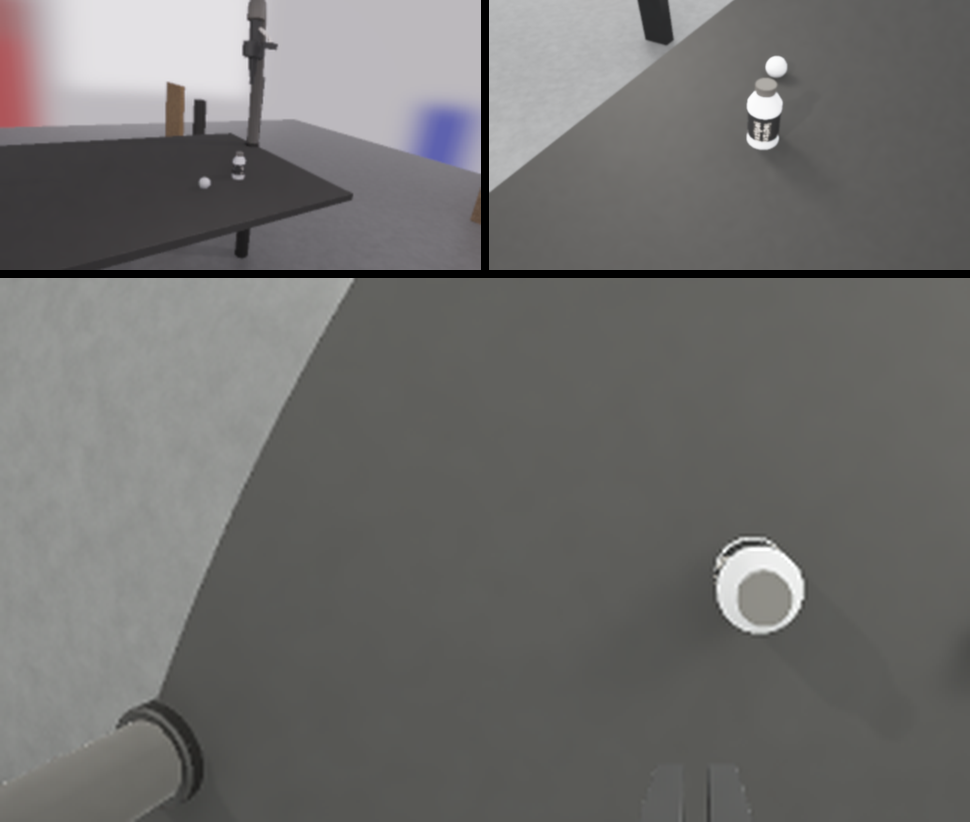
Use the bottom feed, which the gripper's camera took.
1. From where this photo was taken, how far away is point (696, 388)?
around 48.6 centimetres
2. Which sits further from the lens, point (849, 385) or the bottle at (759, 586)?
point (849, 385)
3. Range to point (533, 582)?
around 52.9 centimetres
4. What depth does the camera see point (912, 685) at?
around 46.4 centimetres
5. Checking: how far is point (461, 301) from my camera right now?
around 52.4 centimetres
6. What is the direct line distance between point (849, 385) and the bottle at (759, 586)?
around 17.3 centimetres
